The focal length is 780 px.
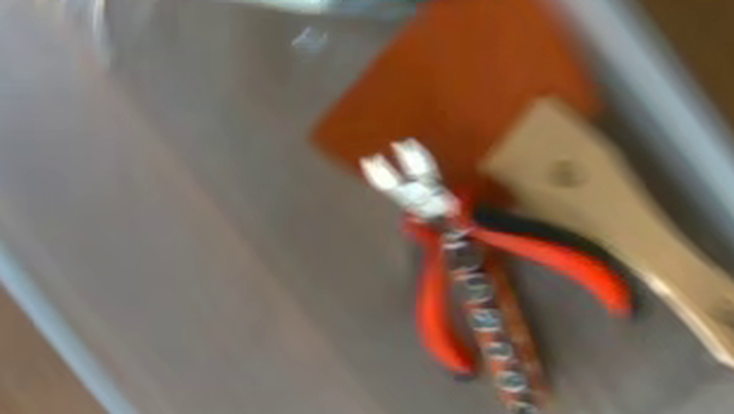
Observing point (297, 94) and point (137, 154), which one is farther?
point (137, 154)

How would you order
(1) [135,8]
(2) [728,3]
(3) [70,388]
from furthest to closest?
(3) [70,388] → (1) [135,8] → (2) [728,3]

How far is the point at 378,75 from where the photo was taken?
0.902 ft

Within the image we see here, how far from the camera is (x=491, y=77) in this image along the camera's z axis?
0.895ft

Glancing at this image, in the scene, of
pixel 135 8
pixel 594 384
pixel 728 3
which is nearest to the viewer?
pixel 728 3

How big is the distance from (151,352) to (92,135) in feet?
0.321

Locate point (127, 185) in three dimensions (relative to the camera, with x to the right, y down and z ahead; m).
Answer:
(-0.100, -0.009, 0.349)

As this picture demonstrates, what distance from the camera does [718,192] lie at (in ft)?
0.911

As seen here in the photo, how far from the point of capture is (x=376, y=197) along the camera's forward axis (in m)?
0.317

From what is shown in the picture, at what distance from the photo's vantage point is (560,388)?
307 mm

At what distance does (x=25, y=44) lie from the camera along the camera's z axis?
0.353 meters

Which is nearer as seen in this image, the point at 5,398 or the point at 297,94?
the point at 297,94

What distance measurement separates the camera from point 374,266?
0.322 metres

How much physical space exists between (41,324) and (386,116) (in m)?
0.200

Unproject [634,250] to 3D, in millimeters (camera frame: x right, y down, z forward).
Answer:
(95, 15, 264)

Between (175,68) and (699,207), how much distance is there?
21.8 centimetres

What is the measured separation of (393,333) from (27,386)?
177mm

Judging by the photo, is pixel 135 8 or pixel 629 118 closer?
pixel 629 118

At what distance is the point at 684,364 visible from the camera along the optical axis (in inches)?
11.48

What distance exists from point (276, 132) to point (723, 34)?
179 mm

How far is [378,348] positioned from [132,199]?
0.123 metres

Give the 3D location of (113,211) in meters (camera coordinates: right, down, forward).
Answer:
(-0.107, 0.002, 0.354)

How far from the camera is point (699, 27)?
27.1 cm
